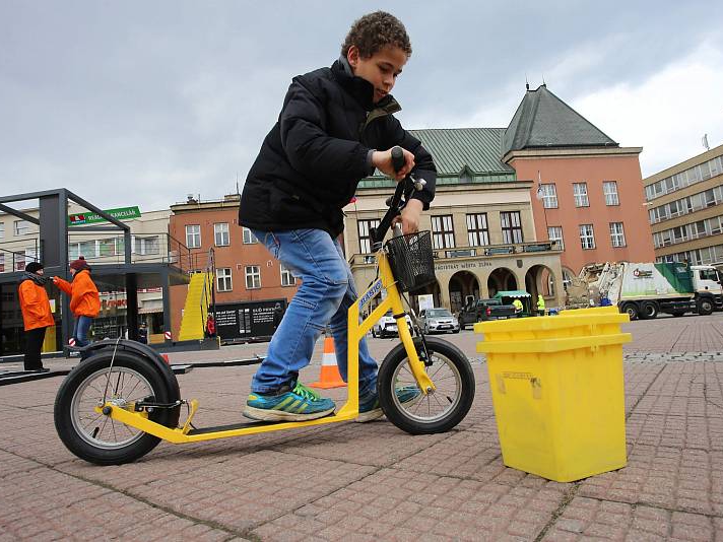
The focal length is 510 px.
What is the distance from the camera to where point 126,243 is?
21067mm

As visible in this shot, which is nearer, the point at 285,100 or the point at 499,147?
the point at 285,100

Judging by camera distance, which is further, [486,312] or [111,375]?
[486,312]

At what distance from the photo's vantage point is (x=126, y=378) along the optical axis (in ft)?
8.08

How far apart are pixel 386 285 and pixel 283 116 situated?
106 cm

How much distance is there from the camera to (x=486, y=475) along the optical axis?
6.29ft

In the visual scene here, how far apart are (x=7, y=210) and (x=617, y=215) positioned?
42.3m

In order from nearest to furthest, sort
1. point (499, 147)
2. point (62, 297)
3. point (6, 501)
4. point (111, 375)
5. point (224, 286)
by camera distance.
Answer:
1. point (6, 501)
2. point (111, 375)
3. point (62, 297)
4. point (224, 286)
5. point (499, 147)

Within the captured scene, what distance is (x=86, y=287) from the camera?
26.7ft

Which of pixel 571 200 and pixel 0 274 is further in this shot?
pixel 571 200

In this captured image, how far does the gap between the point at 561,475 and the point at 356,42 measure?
7.35 ft

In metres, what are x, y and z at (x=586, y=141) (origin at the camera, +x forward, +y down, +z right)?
(43.93, -11.21, 19.45)

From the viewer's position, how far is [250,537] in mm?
1462

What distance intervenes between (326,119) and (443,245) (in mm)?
37553

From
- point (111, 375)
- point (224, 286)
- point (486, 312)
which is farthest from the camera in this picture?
point (224, 286)

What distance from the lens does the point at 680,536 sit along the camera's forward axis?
131 cm

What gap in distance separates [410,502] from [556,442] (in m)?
0.54

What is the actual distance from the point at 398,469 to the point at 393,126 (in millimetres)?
2012

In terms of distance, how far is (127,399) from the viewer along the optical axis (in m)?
2.45

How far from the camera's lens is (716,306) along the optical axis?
26462 mm

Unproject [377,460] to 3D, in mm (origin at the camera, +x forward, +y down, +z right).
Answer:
(2213, 824, 69)

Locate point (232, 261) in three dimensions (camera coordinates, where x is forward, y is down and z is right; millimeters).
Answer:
(39771, -762, -10119)

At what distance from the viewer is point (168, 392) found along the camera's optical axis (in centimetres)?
246
